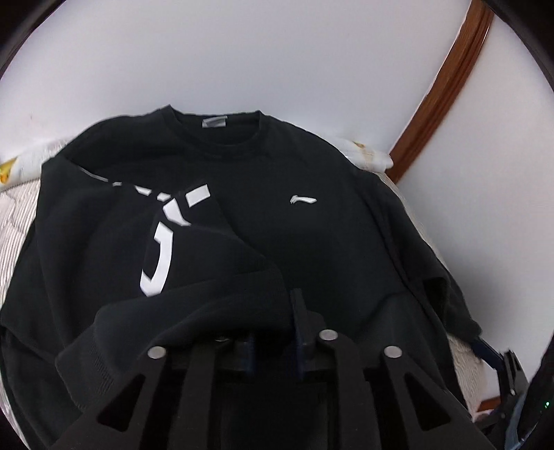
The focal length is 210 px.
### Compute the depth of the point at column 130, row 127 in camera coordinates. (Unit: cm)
Somewhere near 20.5 centimetres.

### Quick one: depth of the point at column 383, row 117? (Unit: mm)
415 millimetres.

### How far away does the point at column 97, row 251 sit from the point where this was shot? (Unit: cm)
Estimated at 14.9 centimetres.

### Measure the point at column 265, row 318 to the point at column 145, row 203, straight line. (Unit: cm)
Approximately 18.8 centimetres.

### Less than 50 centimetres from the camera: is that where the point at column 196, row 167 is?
Yes

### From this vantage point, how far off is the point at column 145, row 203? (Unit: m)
It's about 0.196 metres away.

